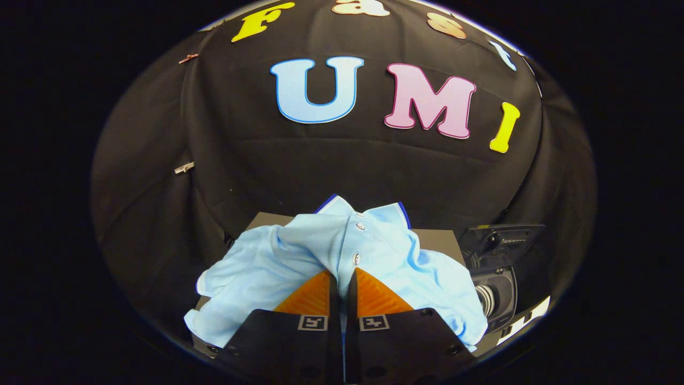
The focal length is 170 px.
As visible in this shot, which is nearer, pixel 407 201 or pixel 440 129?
pixel 440 129

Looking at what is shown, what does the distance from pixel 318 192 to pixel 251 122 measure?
0.481 m

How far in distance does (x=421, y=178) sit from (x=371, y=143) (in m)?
0.280

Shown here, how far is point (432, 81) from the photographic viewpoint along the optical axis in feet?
1.411

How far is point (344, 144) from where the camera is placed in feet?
2.094

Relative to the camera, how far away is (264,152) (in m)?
0.677

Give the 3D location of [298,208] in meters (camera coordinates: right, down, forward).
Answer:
(-0.248, 0.081, 0.858)

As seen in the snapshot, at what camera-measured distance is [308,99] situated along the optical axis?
0.532 m

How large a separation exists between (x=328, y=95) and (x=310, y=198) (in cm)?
53.1

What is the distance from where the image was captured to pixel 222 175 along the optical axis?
74.1 cm

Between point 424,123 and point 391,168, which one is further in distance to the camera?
point 391,168

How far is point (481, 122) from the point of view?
48.7 centimetres

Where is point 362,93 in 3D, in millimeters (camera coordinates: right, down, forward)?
(54, -411, 508)

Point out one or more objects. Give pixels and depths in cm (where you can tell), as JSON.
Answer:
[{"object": "washing machine", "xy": [497, 292]}, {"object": "light blue shirt", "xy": [300, 251]}, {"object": "tabletop", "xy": [435, 240], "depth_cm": 26.4}]

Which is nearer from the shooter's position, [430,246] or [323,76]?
[430,246]

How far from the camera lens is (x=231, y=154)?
0.688m

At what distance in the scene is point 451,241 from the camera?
0.261m

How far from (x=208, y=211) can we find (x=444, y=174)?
1.192 m
